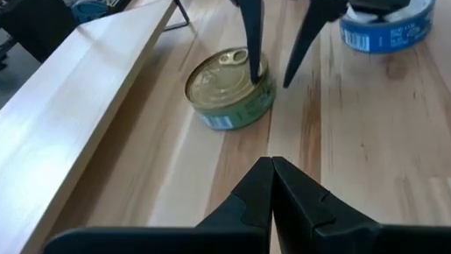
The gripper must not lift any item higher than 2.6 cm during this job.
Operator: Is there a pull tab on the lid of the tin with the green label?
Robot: Yes, there is.
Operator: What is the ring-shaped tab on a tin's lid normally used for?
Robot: It is pulled to open the tin.
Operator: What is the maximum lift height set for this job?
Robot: The maximum lift height is 2.6 cm.
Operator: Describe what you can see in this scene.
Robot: A wooden tabletop holds a tin with a gold lid and green label, and part of a blue container shows at the top right. Black gripper fingers reach in from the top and more black gripper parts show at the bottom. A pale board or panel runs along the left side.
Operator: the gold-lidded tin located at (227, 91) how wide
Robot: 76 mm
